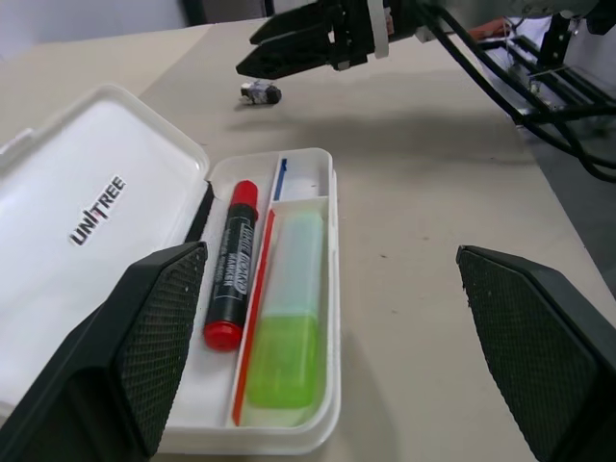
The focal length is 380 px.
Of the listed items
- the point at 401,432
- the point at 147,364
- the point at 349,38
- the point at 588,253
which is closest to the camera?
the point at 147,364

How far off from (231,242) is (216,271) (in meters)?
0.021

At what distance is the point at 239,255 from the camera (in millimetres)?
221

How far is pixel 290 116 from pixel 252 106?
59 mm

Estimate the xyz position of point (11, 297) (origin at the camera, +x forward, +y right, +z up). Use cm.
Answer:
(15.6, -12.4, -2.7)

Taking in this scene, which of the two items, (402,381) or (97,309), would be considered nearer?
(97,309)

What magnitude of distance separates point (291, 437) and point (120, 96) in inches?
9.61

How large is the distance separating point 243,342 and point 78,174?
0.132 meters

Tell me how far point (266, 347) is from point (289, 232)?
0.264 ft

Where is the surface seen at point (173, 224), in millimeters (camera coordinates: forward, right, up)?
(248, -87, 5)

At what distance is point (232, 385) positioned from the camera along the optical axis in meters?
0.173

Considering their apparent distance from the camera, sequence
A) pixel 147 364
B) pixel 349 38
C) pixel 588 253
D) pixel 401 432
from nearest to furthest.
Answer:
pixel 147 364 < pixel 401 432 < pixel 588 253 < pixel 349 38

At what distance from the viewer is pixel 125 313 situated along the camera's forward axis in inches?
2.50

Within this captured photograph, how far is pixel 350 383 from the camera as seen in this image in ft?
0.546

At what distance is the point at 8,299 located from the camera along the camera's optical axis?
0.509 feet

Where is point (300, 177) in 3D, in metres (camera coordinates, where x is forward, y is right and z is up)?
(0.278, -0.004, 0.040)

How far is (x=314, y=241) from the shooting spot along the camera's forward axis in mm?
224

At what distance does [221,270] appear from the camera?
0.699 ft

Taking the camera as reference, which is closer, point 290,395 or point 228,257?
point 290,395

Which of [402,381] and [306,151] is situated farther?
[306,151]

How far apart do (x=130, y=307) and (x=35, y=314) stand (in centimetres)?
13.0

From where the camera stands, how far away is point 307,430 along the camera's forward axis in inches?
5.66

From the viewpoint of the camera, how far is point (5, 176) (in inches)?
7.07
